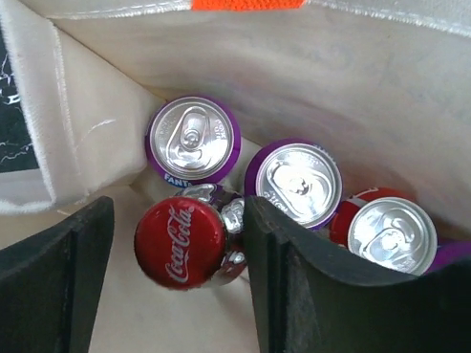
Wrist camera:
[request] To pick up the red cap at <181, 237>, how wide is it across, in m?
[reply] 0.03 metres
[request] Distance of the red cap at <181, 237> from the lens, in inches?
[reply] 4 inches
